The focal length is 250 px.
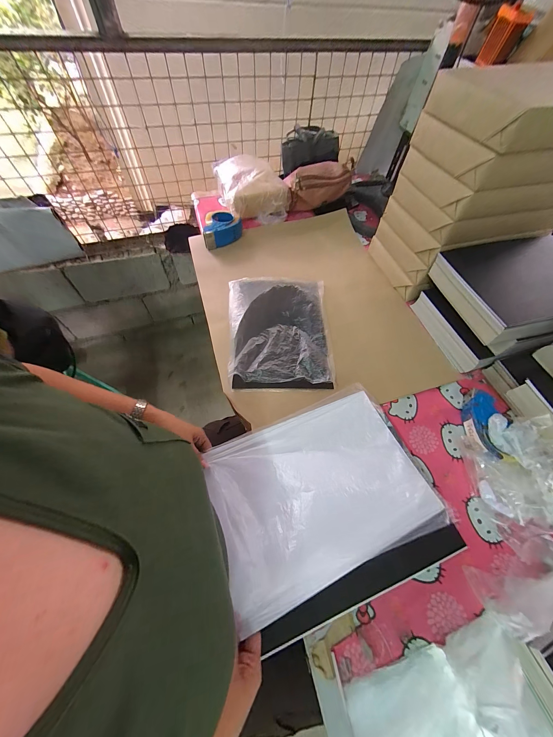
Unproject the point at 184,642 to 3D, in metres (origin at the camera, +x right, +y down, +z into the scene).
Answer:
(-0.066, 0.199, 0.180)

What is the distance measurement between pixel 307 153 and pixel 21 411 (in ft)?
4.295

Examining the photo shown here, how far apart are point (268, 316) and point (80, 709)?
0.659 metres

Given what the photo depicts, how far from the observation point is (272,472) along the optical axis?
442 mm

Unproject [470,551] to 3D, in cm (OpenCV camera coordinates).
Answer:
(36.4, 34.4, 46.7)

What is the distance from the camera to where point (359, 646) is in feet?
1.301

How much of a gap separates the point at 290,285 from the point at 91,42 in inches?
32.95

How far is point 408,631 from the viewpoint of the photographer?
1.345ft

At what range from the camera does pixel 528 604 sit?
1.325 ft

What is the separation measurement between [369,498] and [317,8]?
2.837m

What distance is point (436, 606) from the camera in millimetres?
427

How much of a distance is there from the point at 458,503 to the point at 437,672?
10.28 inches

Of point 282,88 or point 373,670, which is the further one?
point 282,88

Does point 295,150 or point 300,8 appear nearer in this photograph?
point 295,150

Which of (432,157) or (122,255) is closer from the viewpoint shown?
(432,157)

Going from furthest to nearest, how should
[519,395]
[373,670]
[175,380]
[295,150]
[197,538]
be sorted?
[175,380], [295,150], [519,395], [373,670], [197,538]

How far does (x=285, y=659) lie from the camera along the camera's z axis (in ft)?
1.468

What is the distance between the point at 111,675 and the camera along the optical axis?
0.461ft

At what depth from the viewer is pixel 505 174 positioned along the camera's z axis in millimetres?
506

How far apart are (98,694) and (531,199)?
3.305 feet

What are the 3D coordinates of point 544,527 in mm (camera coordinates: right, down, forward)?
(493, 292, 456)

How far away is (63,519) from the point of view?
6.49 inches

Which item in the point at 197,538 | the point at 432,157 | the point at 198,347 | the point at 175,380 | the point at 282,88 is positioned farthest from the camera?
the point at 198,347
